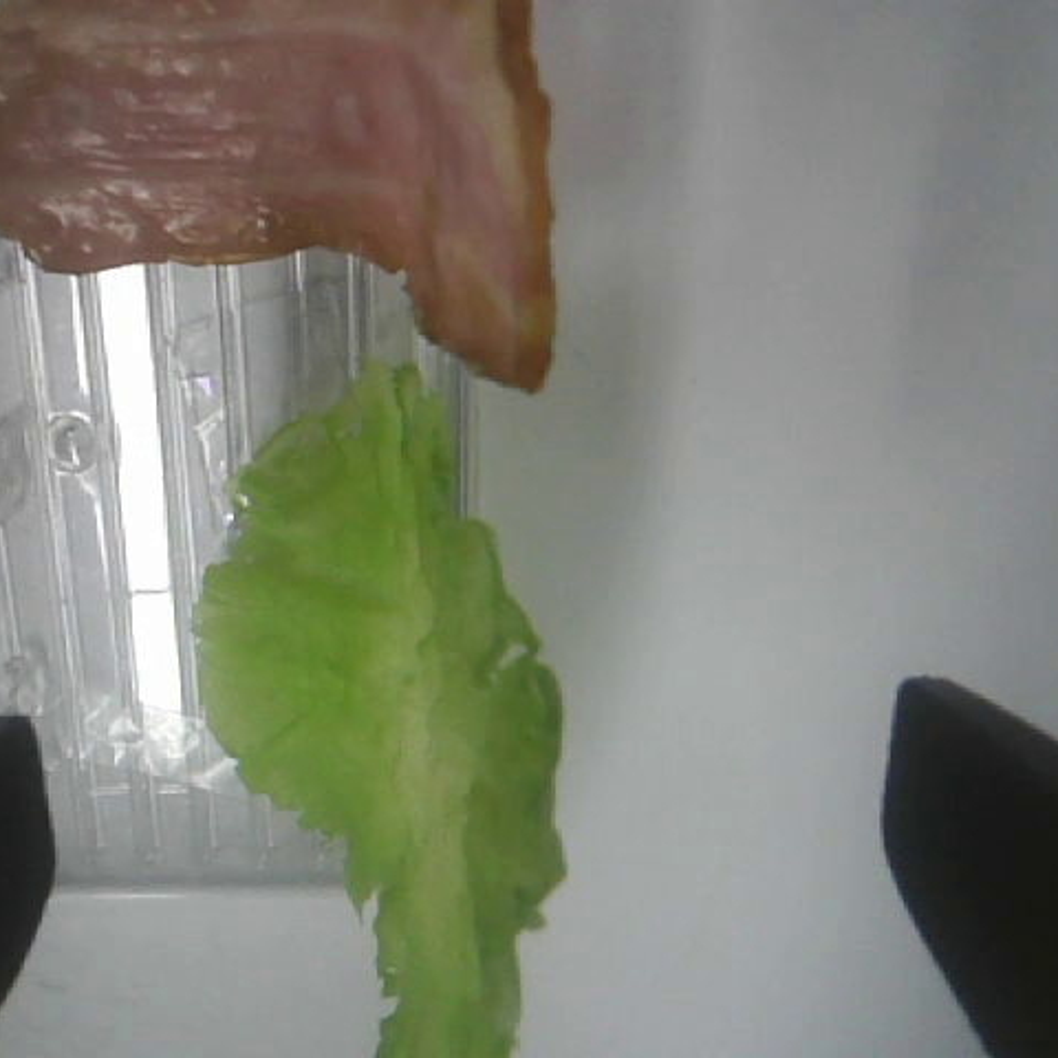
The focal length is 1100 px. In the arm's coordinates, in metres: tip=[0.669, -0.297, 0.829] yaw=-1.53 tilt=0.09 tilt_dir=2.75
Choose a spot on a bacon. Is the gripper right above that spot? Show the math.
Bacon: at (144, 131)
Where the gripper would land: (453, 699)
Gap right in the picture: about -0.049 m
Gap up in the picture: about 0.056 m
Picture right, in the arm's axes = (cos(yaw), sin(yaw)) = (cos(-1.53), sin(-1.53)) = (0.041, -0.999)
Picture up, in the arm's axes = (-sin(yaw), cos(yaw)) = (0.999, 0.041)
Move = gap right * picture right + gap up * picture up = -0.049 * (0.041, -0.999) + 0.056 * (0.999, 0.041) = (0.054, 0.051) m
Target = tip + move = (0.669, -0.297) + (0.054, 0.051) = (0.723, -0.246) m
Distance to move = sqrt(0.054^2 + 0.051^2) = 0.074 m
Lined up (within 0.02 m)? 0.074 >= 0.02, so no
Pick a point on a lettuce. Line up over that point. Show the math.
Lettuce: at (378, 688)
Where the gripper would land: (453, 699)
Gap right in the picture: about -0.013 m
Gap up in the picture: about -0.027 m
Picture right, in the arm's axes = (cos(yaw), sin(yaw)) = (cos(-1.53), sin(-1.53)) = (0.041, -0.999)
Picture up, in the arm's axes = (-sin(yaw), cos(yaw)) = (0.999, 0.041)
Move = gap right * picture right + gap up * picture up = -0.013 * (0.041, -0.999) + (-0.027) * (0.999, 0.041) = (-0.028, 0.012) m
Target = tip + move = (0.669, -0.297) + (-0.028, 0.012) = (0.641, -0.285) m
Distance to move = sqrt((-0.028)^2 + 0.012^2) = 0.030 m
Already lined up (within 0.02 m)? 0.030 >= 0.02, so no
